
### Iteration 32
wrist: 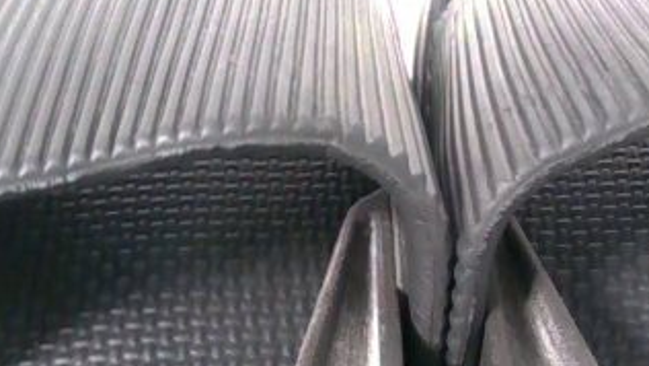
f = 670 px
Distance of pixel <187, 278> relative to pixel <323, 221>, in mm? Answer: 37 mm

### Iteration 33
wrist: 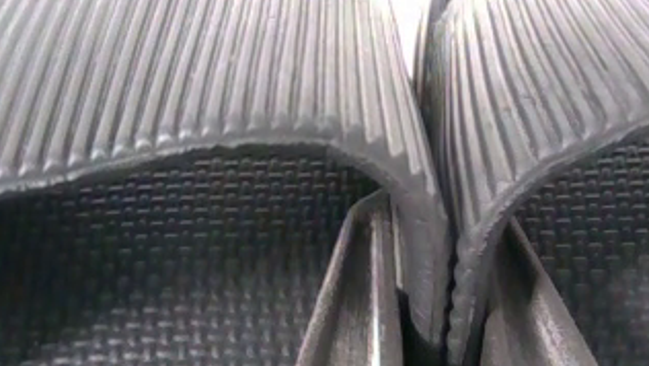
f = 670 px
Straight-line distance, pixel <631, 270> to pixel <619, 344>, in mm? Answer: 19 mm
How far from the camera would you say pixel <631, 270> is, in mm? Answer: 149 mm
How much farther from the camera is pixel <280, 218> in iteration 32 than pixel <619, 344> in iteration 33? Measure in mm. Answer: 35 mm
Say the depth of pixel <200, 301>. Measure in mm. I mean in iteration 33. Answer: 155 mm

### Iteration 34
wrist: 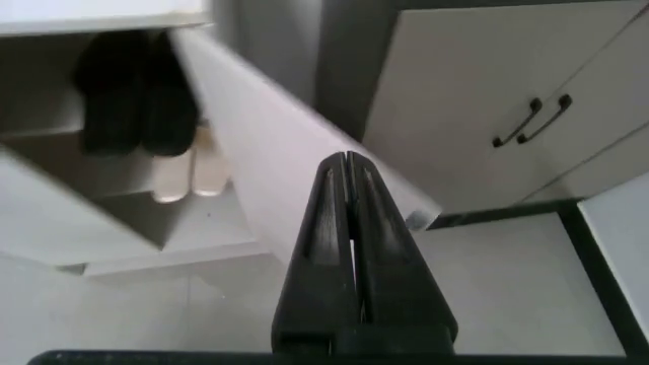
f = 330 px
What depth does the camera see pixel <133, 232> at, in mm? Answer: 746 mm
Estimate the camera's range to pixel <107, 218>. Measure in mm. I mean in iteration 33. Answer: 165 mm
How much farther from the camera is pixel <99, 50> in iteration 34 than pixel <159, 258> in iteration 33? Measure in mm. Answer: 340 mm
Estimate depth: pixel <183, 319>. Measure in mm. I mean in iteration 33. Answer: 153 mm
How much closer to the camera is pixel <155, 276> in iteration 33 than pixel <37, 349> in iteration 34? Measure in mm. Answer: 680 mm
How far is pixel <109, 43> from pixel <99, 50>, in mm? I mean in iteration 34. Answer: 17 mm
